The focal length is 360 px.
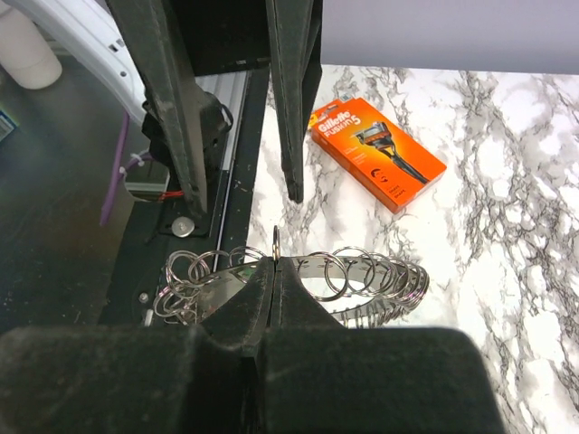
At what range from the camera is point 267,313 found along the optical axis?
89 mm

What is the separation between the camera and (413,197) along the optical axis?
0.478 metres

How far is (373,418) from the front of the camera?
0.029m

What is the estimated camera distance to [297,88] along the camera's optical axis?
0.117 m

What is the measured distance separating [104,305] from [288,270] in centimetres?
38.6

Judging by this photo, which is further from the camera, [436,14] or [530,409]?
[436,14]

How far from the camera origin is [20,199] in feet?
1.634

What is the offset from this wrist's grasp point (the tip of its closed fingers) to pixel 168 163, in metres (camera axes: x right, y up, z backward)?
(-0.145, 0.088, -0.286)

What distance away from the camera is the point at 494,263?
0.449 m

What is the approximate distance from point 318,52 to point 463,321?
1.212ft

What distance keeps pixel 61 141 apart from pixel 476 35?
2.309ft

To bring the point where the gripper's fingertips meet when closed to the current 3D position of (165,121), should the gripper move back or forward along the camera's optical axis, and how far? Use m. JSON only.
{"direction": "back", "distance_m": 0.034}

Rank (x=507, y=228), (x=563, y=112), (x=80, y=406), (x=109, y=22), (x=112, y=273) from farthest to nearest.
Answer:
(x=563, y=112), (x=507, y=228), (x=112, y=273), (x=109, y=22), (x=80, y=406)

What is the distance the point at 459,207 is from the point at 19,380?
524 millimetres

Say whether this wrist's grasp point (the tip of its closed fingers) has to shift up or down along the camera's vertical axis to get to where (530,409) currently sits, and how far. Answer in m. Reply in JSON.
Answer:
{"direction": "down", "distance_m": 0.181}

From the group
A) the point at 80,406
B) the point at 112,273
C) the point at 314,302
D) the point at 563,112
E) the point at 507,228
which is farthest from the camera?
the point at 563,112

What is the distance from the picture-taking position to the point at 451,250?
1.501 feet

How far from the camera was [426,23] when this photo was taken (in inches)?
23.11

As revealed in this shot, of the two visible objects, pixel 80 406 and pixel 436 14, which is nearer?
pixel 80 406

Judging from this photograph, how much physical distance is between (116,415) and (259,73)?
65.7 centimetres

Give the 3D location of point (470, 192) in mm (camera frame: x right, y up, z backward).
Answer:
(254, 38, -500)

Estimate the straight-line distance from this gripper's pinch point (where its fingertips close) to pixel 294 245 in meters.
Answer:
0.314

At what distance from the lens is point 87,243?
46.4cm

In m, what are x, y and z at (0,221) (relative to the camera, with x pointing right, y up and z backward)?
(-0.400, -0.004, -0.481)

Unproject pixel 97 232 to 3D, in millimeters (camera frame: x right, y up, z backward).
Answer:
(-260, -19, -472)

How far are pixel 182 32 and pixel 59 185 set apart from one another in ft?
1.517

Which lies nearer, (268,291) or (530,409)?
(268,291)
